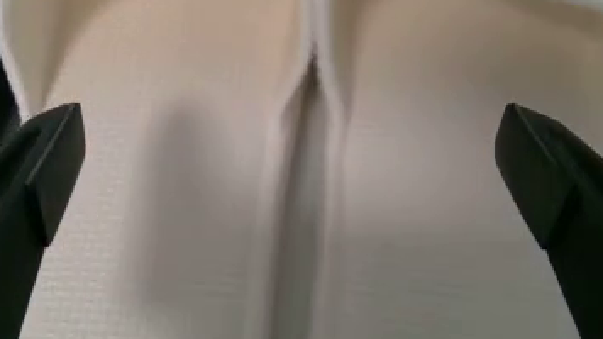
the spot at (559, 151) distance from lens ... 4.3 inches
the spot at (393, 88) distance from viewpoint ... 6.9 inches
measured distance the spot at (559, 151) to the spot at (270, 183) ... 3.0 inches
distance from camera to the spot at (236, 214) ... 6.1 inches
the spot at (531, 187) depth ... 4.5 inches
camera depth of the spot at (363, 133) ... 6.7 inches
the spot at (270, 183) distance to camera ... 6.2 inches
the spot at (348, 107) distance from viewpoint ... 6.8 inches
